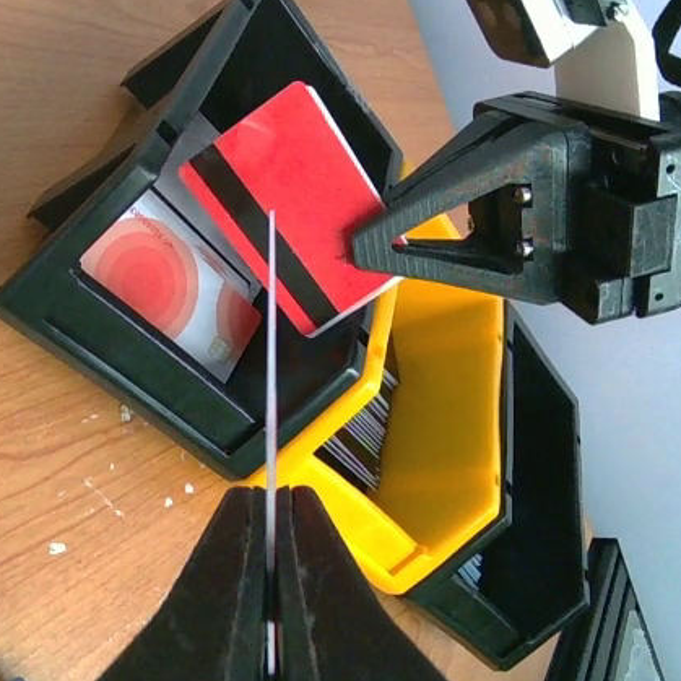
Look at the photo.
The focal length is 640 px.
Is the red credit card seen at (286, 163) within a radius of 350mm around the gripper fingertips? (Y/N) Y
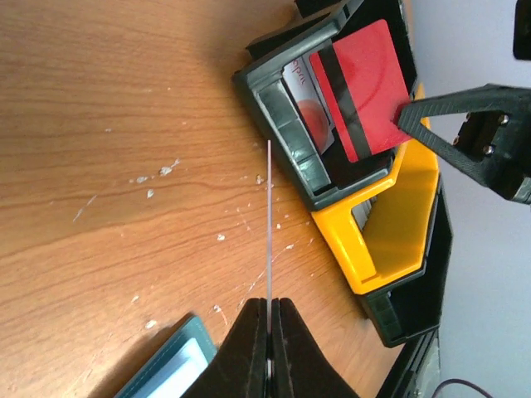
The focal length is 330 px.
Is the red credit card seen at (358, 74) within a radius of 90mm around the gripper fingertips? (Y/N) N
